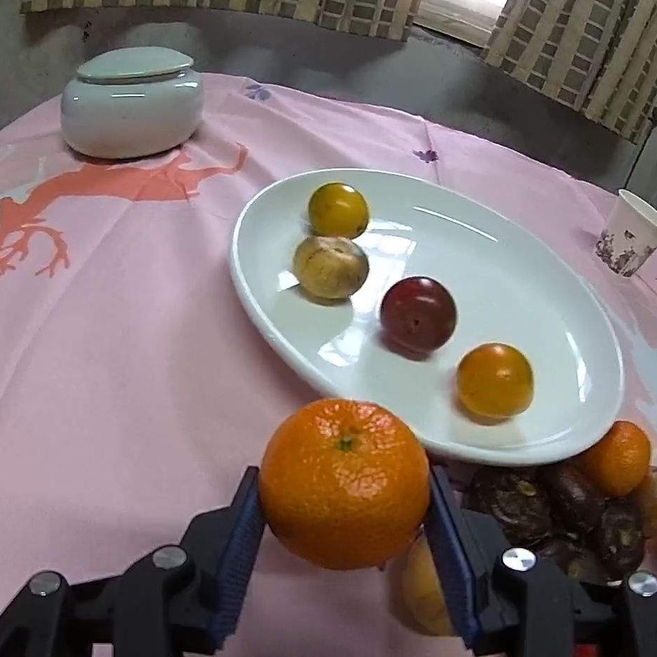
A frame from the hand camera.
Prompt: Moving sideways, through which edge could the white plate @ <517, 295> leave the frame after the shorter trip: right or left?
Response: Right.

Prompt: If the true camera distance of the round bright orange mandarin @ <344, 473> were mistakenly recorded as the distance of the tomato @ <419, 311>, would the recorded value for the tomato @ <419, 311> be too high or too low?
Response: Too low.

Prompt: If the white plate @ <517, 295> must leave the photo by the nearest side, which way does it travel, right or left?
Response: Right.

